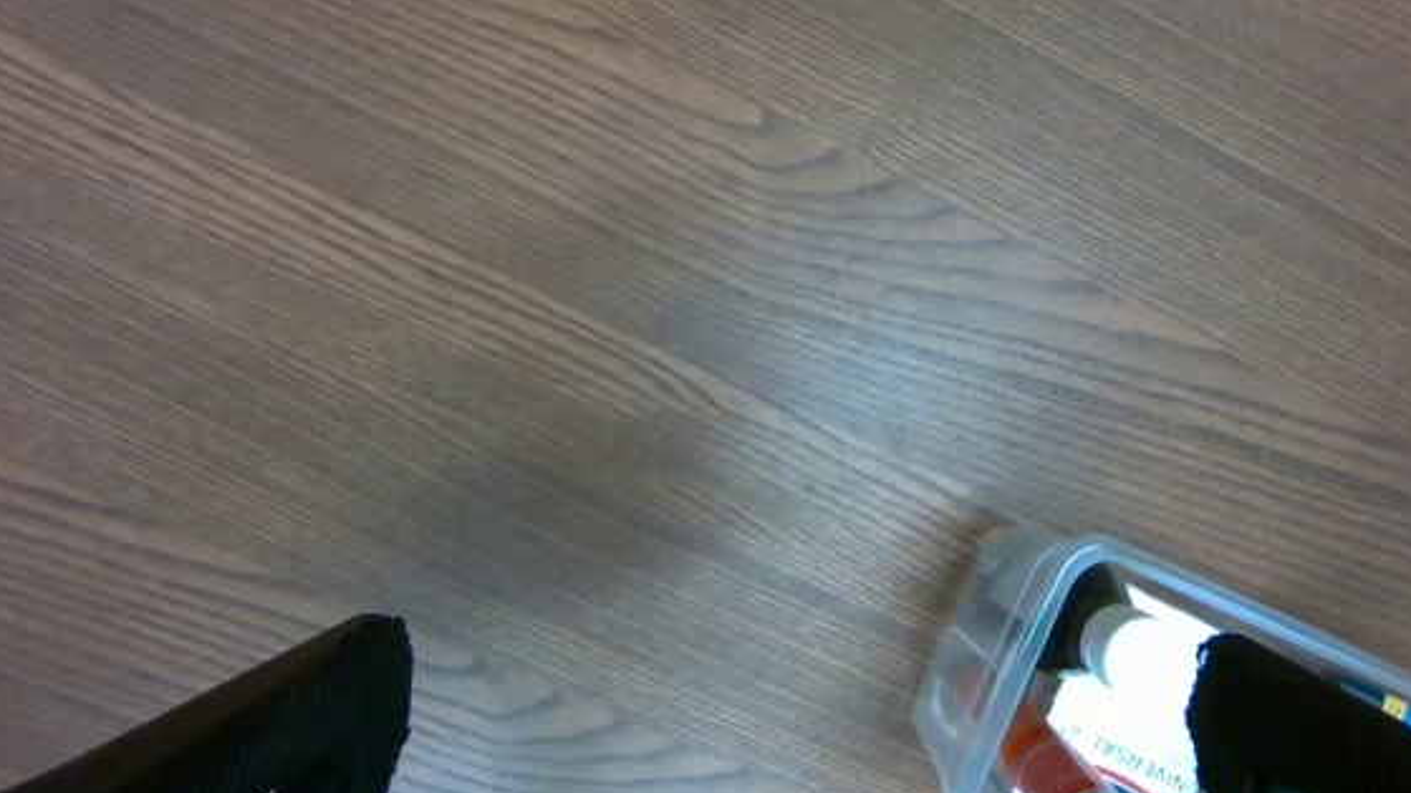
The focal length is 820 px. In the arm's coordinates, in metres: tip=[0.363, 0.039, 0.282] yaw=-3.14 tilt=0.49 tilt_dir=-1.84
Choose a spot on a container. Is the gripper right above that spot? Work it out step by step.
Container: pixel (1023, 549)
Where the gripper would land: (706, 456)
Error right in the picture ≈ 0.154 m
Error up in the picture ≈ -0.045 m
Picture right, in the arm's axes = (cos(yaw), sin(yaw)) = (cos(-3.14), sin(-3.14)) = (-1.000, -0.002)
Picture up, in the arm's axes = (-sin(yaw), cos(yaw)) = (0.002, -1.000)
Move = error right * picture right + error up * picture up = 0.154 * (-1.000, -0.002) + (-0.045) * (0.002, -1.000) = (-0.154, 0.045) m
New position = tip + move = (0.363, 0.039) + (-0.154, 0.045) = (0.209, 0.084) m
Distance to move = sqrt((-0.154)^2 + 0.045^2) = 0.160 m
Lined up (within 0.02 m)? 0.160 >= 0.02, so no
